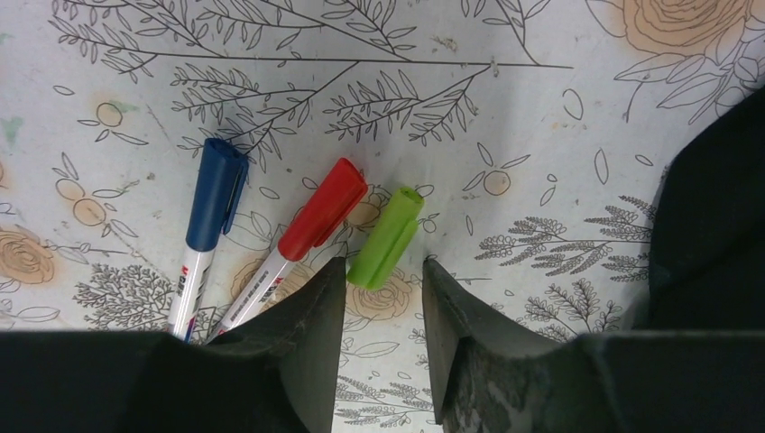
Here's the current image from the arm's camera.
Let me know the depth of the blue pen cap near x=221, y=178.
Around 12.7 cm.
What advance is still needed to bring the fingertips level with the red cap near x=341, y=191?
Looks like 0.7 cm.
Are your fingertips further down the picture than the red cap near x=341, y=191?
Yes.
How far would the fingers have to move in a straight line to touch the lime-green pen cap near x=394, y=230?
It's 1.9 cm.
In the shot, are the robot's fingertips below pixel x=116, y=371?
No.
